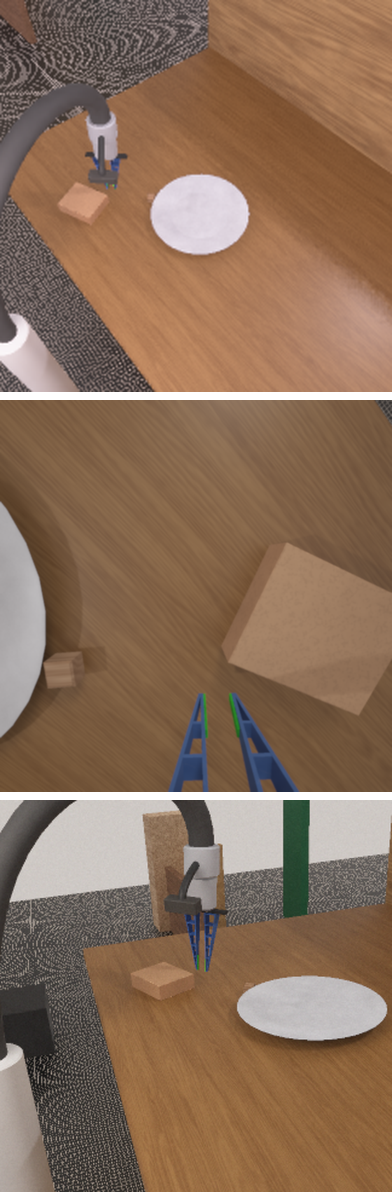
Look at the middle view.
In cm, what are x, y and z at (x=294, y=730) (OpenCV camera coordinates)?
(7.9, 10.8, 19.4)

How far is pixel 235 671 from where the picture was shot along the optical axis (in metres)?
0.183

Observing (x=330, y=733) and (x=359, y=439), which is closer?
(x=359, y=439)

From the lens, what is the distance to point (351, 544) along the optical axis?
17.2 centimetres

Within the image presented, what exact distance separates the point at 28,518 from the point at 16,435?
0.050 m

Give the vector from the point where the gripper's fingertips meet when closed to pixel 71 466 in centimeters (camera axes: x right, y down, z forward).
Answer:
(-9.4, -14.8, 0.0)

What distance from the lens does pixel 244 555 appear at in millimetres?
170

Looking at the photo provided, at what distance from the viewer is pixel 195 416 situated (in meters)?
0.154

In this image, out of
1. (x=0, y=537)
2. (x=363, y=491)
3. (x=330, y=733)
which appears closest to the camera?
(x=0, y=537)

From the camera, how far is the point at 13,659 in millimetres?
160

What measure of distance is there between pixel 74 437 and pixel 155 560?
3.58 inches

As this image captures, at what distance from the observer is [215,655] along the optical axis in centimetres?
18.1

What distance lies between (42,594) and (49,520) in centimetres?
5.1

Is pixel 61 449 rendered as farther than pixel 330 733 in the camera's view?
No

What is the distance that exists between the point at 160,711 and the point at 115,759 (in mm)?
54

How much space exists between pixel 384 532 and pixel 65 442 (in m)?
0.224

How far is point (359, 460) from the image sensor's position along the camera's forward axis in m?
0.163

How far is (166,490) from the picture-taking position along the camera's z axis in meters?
0.161

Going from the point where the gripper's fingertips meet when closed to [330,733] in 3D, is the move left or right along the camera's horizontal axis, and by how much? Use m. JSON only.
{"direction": "right", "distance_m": 0.096}

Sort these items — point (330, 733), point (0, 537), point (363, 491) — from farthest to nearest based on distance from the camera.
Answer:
point (330, 733) > point (363, 491) > point (0, 537)

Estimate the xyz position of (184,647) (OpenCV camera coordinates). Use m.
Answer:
(-0.009, 0.037, 0.178)

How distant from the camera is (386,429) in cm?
16.1

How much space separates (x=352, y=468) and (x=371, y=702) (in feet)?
0.580

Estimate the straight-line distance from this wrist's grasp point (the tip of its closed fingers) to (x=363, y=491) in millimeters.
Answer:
171

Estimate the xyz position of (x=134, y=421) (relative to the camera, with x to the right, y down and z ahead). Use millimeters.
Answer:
(-39, -111, 153)
